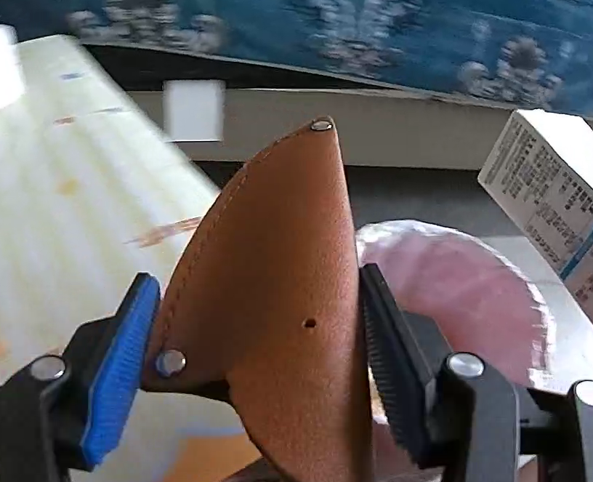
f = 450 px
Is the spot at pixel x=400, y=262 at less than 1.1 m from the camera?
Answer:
yes
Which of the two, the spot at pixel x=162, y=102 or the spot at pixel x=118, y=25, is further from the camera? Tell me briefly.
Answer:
The spot at pixel x=162, y=102, by depth.
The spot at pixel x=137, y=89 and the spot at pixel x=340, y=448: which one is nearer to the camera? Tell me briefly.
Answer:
It looks like the spot at pixel x=340, y=448 is nearer.
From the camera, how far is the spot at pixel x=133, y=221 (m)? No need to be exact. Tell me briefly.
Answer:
Depth: 0.26 m.
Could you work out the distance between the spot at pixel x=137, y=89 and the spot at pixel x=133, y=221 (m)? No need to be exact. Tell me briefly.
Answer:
The distance is about 0.42 m.
